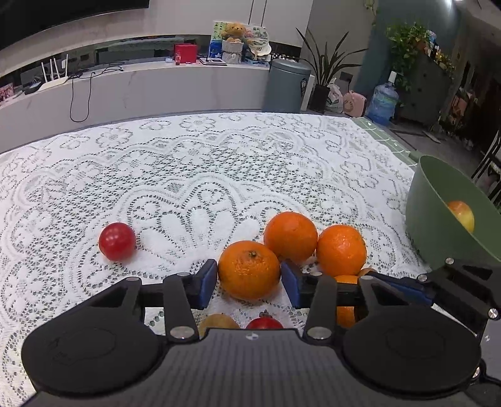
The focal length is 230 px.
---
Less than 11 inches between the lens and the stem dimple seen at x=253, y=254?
Yes
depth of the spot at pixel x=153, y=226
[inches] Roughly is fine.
8 inches
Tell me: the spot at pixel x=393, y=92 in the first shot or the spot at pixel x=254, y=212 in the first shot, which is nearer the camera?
The spot at pixel x=254, y=212 in the first shot
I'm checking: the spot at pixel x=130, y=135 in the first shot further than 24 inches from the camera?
No
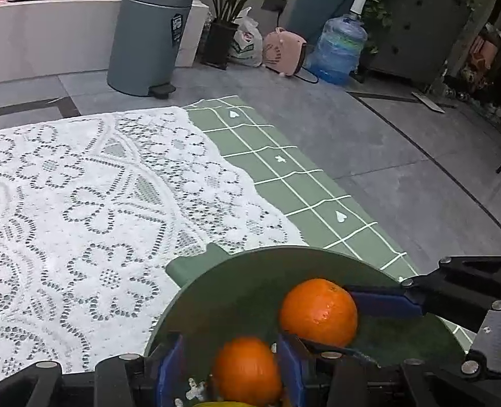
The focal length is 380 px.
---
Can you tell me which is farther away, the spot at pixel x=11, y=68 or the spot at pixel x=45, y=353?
The spot at pixel x=11, y=68
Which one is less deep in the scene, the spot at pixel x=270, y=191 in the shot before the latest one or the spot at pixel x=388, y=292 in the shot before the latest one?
The spot at pixel x=388, y=292 in the shot before the latest one
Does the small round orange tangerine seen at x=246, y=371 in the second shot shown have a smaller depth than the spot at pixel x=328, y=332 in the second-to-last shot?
No
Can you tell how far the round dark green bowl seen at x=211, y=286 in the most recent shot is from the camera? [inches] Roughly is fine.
7 inches
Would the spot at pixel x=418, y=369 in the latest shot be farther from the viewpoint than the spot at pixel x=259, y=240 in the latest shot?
No
